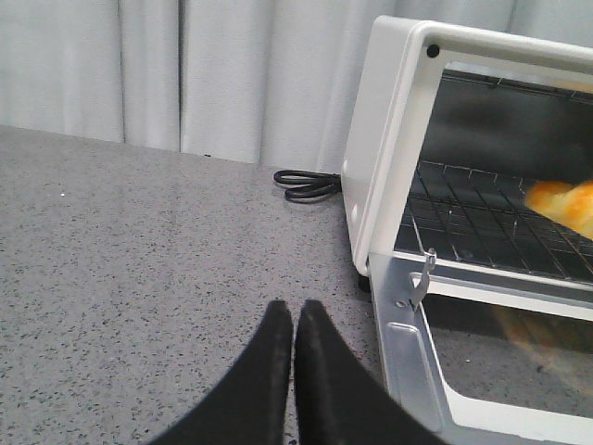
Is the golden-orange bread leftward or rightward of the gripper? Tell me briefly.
The lateral correction needed for the golden-orange bread is to the right.

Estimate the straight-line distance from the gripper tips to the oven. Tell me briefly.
Measured at the fingertips, my distance to the oven is 44 centimeters.

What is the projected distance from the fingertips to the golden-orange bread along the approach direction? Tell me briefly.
Along the tool axis, the golden-orange bread sits beyond the tool tip by 22 centimeters.

